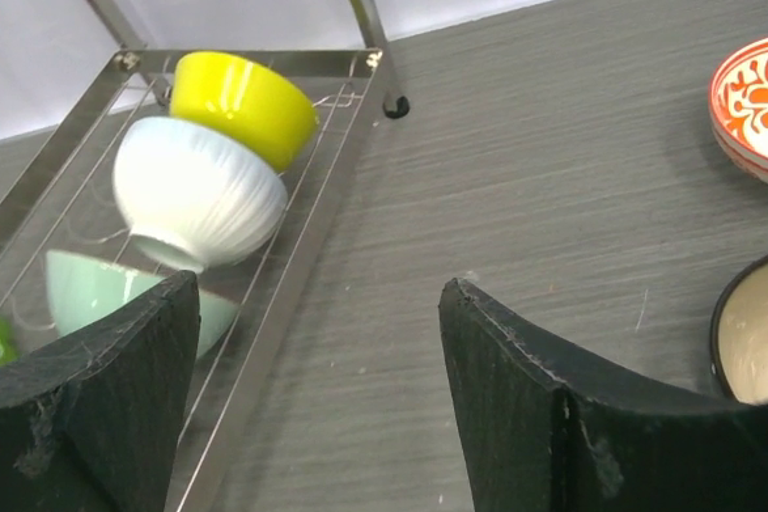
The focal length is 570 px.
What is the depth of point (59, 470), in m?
0.073
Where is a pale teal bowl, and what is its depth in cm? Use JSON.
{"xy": [94, 286], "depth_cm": 29.8}
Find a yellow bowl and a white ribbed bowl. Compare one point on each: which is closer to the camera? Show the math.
Yellow bowl: pixel (230, 96), depth ~ 36.7 cm
White ribbed bowl: pixel (199, 191), depth ~ 33.0 cm
Comparison: 33.0 < 36.7
Closer to the camera: white ribbed bowl
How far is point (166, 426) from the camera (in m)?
0.120
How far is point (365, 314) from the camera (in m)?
0.397
